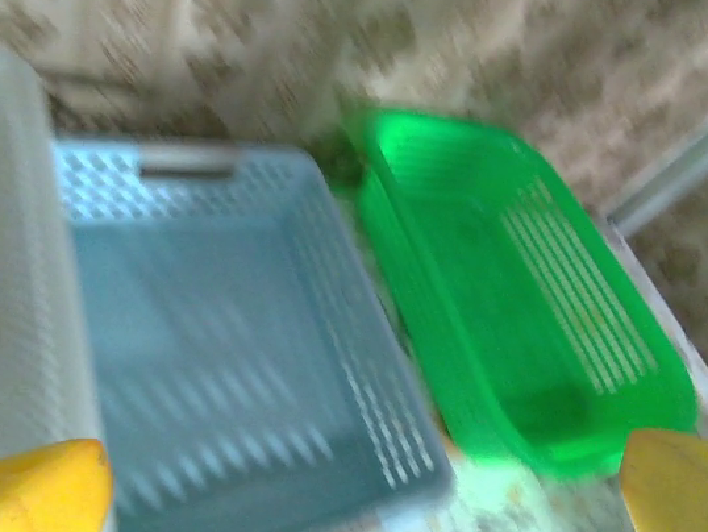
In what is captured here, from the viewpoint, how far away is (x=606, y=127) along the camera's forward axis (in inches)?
26.35

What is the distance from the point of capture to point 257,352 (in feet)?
1.328

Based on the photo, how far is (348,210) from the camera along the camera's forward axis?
0.559 metres

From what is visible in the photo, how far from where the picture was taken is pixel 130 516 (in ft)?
0.998

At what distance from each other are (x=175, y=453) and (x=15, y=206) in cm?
18.6

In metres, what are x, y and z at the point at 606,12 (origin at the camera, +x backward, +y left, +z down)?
(-0.511, -0.252, -0.253)

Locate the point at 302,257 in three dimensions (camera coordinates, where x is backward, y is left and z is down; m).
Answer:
(-0.460, 0.047, -0.007)

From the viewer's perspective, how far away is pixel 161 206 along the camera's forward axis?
416 millimetres

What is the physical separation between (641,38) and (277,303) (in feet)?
1.585

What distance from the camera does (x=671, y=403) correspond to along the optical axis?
0.472 metres

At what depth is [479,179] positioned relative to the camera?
637 mm

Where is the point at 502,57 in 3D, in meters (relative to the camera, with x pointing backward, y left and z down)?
(-0.522, -0.151, -0.212)

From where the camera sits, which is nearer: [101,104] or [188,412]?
[188,412]

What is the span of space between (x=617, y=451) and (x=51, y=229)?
16.35 inches

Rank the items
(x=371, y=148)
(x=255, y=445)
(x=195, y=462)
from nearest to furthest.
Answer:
(x=195, y=462)
(x=255, y=445)
(x=371, y=148)

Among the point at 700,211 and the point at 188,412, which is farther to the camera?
the point at 700,211

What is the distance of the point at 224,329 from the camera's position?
1.327ft

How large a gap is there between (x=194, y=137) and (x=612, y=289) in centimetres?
45.3

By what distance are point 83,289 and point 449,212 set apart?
0.410 m

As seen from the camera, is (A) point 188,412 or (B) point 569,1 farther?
(B) point 569,1

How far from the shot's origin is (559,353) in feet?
1.842

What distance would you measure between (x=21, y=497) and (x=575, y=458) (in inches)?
14.98

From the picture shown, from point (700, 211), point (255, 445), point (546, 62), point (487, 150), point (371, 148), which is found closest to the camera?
point (255, 445)
